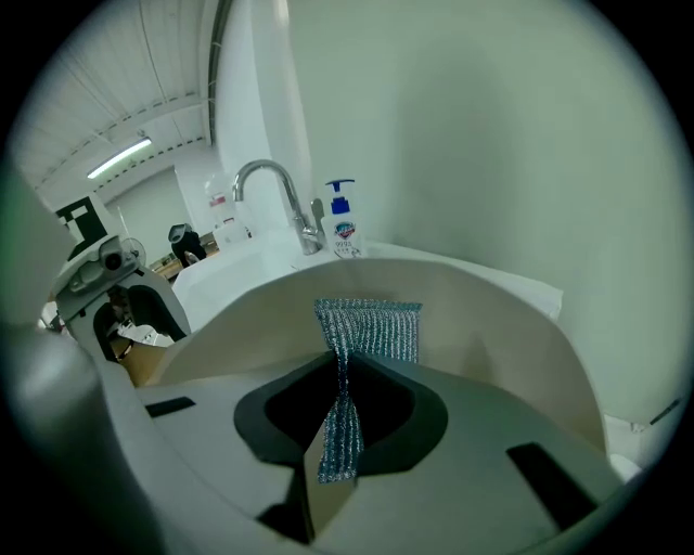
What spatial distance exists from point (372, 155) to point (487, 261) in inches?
15.08

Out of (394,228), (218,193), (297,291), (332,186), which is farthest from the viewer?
(218,193)

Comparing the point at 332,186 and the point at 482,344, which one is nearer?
the point at 482,344

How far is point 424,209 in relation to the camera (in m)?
0.35

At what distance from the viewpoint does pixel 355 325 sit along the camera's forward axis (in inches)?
4.71

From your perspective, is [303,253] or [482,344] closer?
[482,344]

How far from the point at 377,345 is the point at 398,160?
0.41 meters

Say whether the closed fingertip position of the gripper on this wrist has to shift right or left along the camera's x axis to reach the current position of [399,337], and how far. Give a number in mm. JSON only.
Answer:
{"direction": "right", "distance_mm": 48}

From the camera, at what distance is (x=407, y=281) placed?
0.18 m

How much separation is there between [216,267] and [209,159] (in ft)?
12.62

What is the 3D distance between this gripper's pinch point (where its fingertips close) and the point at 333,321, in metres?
0.02

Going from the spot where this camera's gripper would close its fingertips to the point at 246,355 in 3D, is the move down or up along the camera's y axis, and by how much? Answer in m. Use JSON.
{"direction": "down", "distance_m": 0.032}

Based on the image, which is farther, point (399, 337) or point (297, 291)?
point (297, 291)

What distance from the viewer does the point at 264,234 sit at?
0.75m

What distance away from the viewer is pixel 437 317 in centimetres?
16.2

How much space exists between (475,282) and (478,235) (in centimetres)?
22.4

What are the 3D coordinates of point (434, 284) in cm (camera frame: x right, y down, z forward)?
(9.7, 1.1, 16.7)

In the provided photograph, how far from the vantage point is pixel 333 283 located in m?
0.20

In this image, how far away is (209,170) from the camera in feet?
8.28

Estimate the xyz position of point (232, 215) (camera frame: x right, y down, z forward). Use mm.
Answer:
(-1106, -581, 1364)

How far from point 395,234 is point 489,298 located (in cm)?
34.9

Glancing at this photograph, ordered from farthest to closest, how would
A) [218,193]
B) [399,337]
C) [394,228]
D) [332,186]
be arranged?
[218,193] → [394,228] → [332,186] → [399,337]

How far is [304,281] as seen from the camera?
194 mm

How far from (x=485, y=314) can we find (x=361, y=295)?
137 millimetres

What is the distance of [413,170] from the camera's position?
1.061ft

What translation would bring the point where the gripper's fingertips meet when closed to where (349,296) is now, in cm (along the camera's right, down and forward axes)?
(1.2, -2.6, 9.6)

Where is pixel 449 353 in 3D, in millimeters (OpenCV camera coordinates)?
(106, 81, 142)
